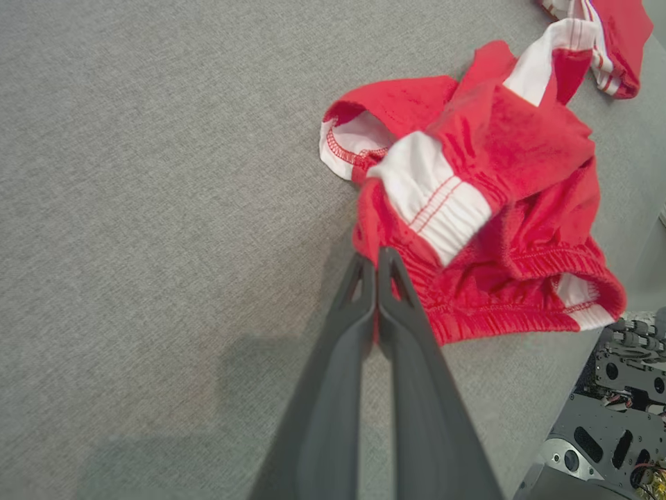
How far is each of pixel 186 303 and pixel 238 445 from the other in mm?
73

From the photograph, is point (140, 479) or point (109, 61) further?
point (109, 61)

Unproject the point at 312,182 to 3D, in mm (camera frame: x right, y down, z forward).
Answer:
(-12, -41, 204)

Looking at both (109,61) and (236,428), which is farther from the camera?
(109,61)

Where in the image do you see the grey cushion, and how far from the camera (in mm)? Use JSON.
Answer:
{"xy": [94, 173], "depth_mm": 181}

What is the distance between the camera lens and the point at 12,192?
17.2 cm

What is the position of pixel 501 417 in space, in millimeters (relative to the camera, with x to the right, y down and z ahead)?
(108, 108, 209)

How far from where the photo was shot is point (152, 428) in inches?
6.32

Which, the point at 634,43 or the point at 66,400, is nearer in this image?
the point at 66,400

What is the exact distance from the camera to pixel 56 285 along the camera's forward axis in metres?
0.166

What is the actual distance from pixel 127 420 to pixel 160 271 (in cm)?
6.9

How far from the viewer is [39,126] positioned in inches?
7.21

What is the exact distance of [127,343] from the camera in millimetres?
166

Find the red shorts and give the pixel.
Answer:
(512, 173)

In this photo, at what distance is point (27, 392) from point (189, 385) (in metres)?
0.066

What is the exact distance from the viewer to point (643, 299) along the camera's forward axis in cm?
68.4

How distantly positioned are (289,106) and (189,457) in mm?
197

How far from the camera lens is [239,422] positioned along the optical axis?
16.9 centimetres

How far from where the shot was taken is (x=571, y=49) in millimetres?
221
